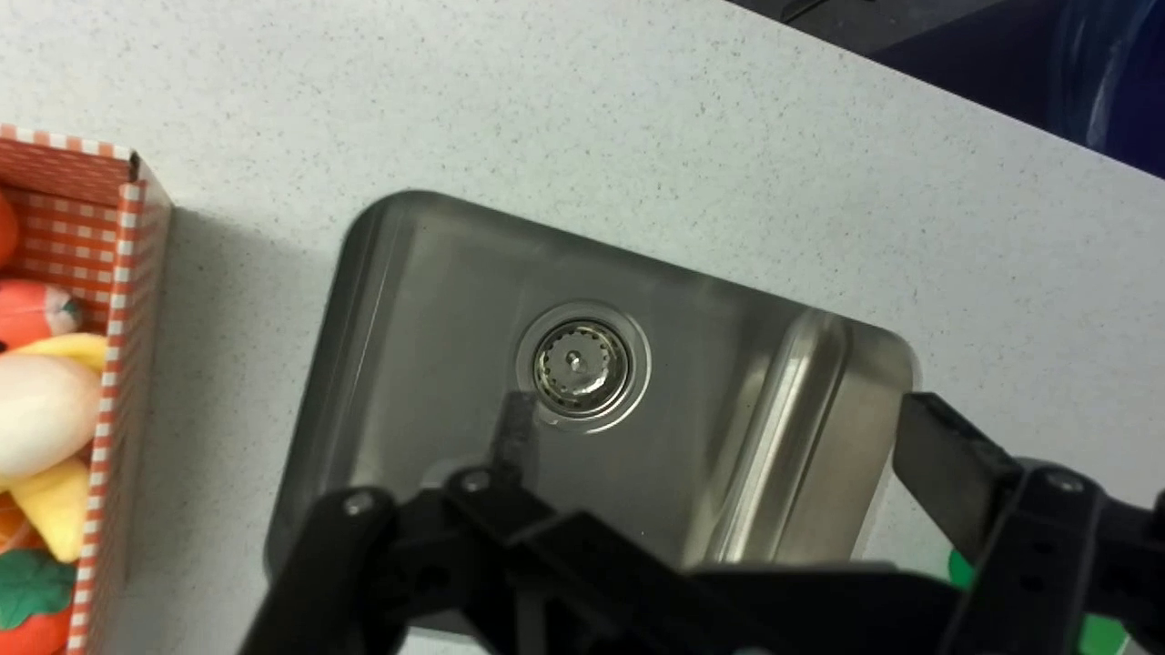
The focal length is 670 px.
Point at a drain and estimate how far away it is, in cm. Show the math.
Position in the image: (580, 357)
Edges: (578, 321), (584, 416)
Apparent span = sqrt((584 - 578)^2 + (416 - 321)^2) = 95 px
True span ≈ 8.6 cm
Depth = focal length * true span / apparent span = 670 * 8.6 / 95 = 60.7 cm
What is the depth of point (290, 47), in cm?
34.8
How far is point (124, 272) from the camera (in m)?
0.26
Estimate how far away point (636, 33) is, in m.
0.38
